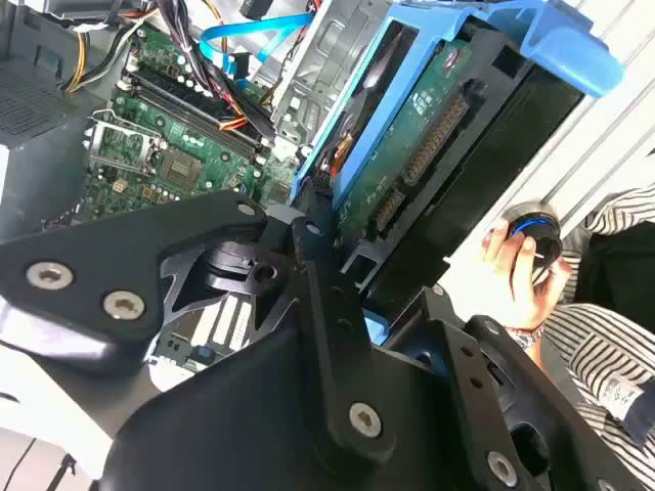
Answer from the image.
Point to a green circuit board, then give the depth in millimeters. (409,169), 114 mm
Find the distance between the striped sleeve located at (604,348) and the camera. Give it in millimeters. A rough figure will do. 698 mm
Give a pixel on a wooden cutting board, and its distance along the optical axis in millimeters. I can't answer that: there isn't a wooden cutting board in the photo.
